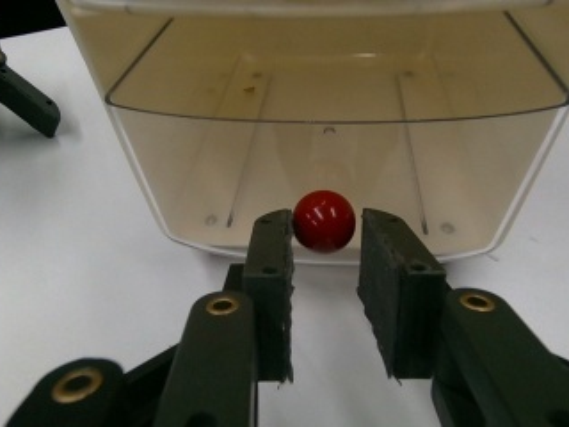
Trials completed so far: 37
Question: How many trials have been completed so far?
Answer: 37 trials

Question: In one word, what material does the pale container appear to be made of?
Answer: Plastic

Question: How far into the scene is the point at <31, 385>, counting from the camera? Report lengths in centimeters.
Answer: 13.6

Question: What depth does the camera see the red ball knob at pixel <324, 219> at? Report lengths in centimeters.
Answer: 10.0

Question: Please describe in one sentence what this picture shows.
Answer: A dark two-fingered gripper is positioned around a shiny red ball in front of a pale, translucent-fronted container on a white surface.

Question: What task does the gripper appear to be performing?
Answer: Grasping the red ball

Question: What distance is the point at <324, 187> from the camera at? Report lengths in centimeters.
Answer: 10.8

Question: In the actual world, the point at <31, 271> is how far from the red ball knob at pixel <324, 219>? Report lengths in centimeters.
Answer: 14.3

